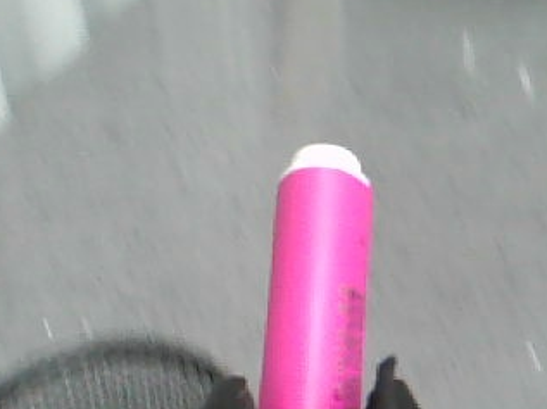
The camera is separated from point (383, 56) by 63cm.
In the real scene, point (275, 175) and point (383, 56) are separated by 17cm, point to point.
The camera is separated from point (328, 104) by 58cm.
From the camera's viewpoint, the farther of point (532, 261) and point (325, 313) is point (532, 261).
